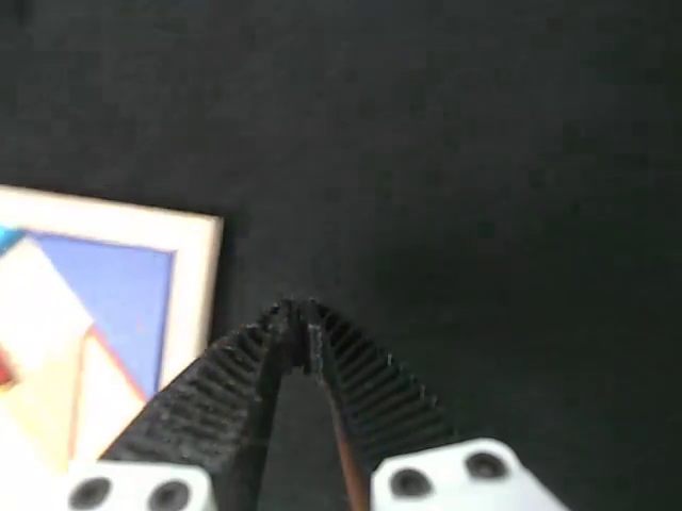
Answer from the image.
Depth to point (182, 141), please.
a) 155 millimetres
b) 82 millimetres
a
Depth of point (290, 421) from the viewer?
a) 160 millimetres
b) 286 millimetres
a
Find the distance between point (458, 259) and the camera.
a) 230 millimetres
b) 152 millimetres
b
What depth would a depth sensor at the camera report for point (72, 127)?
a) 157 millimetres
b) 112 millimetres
a
